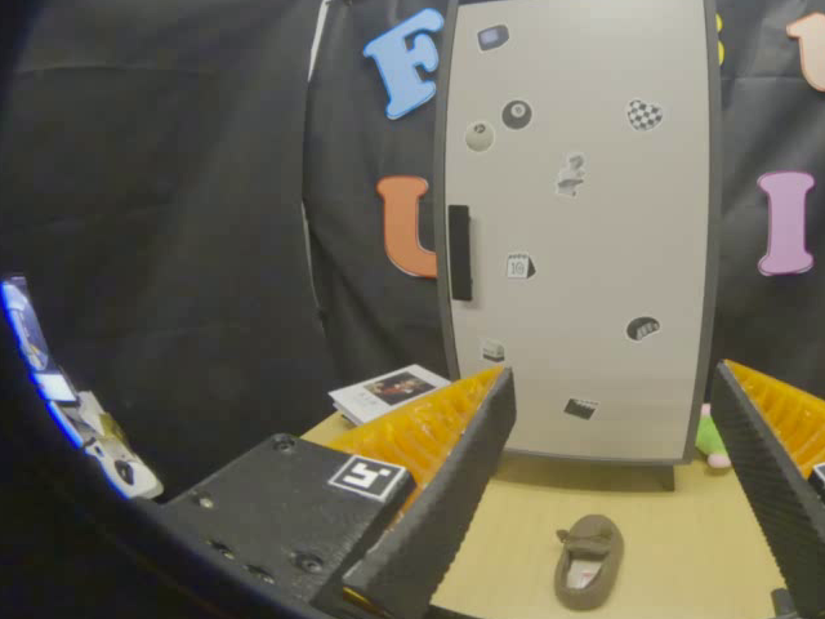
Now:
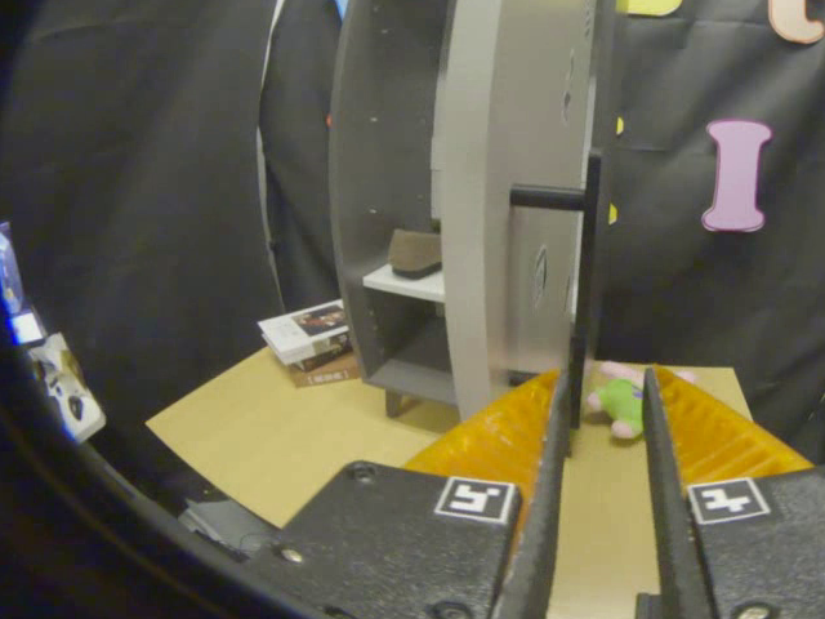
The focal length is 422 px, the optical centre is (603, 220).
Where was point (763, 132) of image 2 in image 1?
[807, 180]
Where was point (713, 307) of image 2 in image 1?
[772, 345]
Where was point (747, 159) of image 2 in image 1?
[794, 206]
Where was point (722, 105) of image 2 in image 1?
[768, 158]
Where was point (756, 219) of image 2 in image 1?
[806, 261]
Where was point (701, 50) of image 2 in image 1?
[745, 107]
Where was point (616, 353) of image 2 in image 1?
hidden
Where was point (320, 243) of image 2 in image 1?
[375, 310]
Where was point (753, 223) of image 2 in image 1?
[804, 265]
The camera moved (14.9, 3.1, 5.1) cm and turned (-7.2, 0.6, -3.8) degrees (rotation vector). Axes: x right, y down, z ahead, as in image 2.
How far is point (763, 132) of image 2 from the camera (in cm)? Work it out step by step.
In image 1: (807, 180)
Lens distortion: too large to triangulate
Depth by eye ≈ 96.0 cm
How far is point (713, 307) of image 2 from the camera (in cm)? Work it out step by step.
In image 1: (772, 345)
Lens distortion: too large to triangulate
Depth by eye ≈ 106.8 cm
